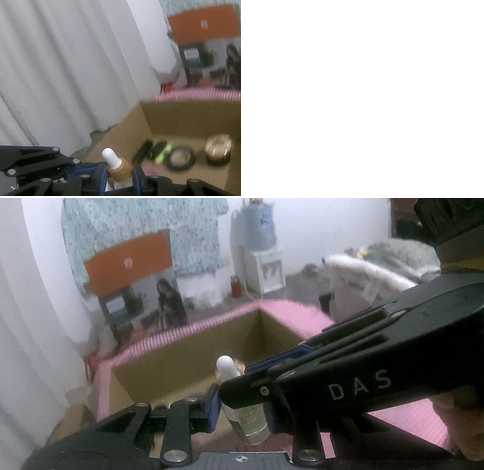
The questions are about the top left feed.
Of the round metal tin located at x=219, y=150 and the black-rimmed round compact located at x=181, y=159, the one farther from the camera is the black-rimmed round compact.
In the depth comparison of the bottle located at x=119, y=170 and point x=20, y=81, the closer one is the bottle located at x=119, y=170.
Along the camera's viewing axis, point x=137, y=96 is 172.2 cm out.
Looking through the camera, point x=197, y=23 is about 98.2 cm away.
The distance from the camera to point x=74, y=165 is 17.7 cm.
